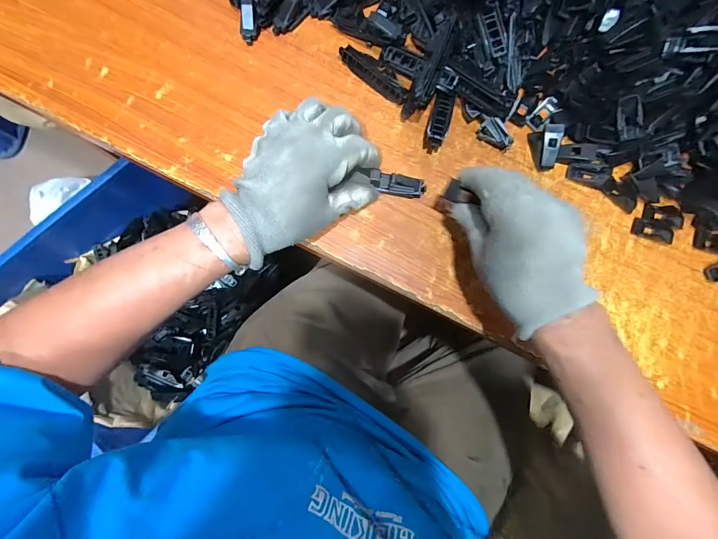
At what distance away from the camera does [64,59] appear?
327 mm

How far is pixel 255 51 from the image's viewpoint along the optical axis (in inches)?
13.39

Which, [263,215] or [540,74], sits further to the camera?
[540,74]

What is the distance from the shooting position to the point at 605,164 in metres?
0.339

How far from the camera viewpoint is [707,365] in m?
0.336

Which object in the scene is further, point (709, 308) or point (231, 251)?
point (709, 308)

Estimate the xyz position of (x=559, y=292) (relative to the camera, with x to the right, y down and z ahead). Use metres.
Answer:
(0.138, 0.016, 0.231)

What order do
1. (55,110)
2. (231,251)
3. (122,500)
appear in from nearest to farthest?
(122,500)
(231,251)
(55,110)

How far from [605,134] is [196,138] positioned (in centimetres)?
39.8

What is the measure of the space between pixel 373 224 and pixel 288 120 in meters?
0.118

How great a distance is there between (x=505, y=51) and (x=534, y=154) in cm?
10.2

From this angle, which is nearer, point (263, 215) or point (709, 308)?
point (263, 215)

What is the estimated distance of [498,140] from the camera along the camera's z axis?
33.4 cm

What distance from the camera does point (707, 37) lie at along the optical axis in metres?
0.288

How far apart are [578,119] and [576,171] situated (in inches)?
1.96

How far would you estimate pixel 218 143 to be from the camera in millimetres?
326

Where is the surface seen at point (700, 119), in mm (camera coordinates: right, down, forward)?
(326, -144, 321)

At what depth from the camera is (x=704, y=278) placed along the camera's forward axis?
343 millimetres

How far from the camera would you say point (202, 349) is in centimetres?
67.7

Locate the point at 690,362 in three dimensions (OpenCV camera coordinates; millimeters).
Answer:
(330, 92, 334)

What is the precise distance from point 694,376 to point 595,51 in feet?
1.103

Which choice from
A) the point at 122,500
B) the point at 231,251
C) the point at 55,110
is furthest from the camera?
the point at 55,110

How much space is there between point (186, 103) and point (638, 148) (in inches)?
17.61
